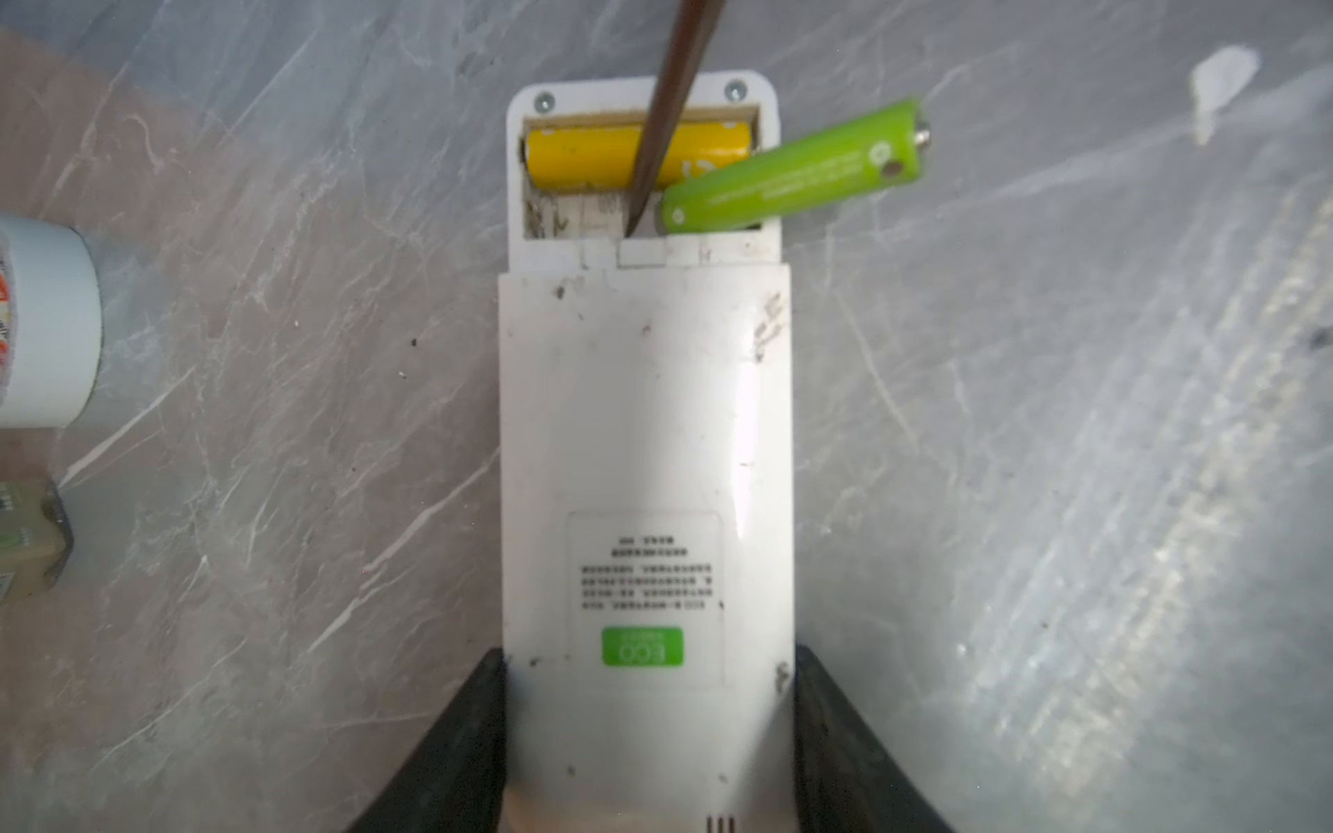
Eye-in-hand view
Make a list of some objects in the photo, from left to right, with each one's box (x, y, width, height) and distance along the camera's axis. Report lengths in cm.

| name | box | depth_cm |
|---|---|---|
| yellow battery | [525, 122, 227, 70] | 8.8 |
| green battery | [660, 99, 270, 134] | 7.1 |

